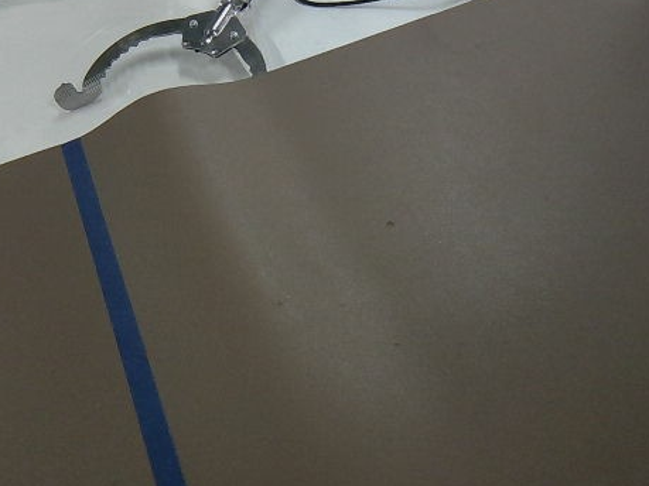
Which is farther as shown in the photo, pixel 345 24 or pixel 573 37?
pixel 345 24

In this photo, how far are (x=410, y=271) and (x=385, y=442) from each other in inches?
2.88

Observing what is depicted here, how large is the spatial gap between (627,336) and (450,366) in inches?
2.72

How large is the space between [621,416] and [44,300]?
0.234 metres

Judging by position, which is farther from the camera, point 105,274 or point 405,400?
point 105,274

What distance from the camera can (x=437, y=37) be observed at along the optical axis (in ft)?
1.175

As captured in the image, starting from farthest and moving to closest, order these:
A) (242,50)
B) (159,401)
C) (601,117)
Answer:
1. (242,50)
2. (601,117)
3. (159,401)

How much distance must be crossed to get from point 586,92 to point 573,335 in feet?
0.446

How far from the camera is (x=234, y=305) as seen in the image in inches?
10.77

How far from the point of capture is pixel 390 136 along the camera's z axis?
0.321m

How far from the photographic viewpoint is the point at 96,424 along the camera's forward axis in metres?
0.250

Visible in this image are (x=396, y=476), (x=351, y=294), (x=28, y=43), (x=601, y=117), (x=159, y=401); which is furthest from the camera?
(x=28, y=43)

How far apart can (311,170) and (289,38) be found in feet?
0.833

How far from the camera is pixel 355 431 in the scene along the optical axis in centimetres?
24.2

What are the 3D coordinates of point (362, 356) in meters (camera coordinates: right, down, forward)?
(0.015, 0.045, 0.258)

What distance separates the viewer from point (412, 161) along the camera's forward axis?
311mm

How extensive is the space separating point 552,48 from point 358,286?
0.176 meters

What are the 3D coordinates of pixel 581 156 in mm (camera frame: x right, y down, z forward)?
(119, -40, 306)

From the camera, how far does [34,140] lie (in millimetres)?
474

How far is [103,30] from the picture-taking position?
0.536 m

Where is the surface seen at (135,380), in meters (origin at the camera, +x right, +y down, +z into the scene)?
(-0.075, 0.054, 0.259)

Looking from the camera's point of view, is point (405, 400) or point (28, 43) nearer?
point (405, 400)

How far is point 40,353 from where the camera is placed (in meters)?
0.268
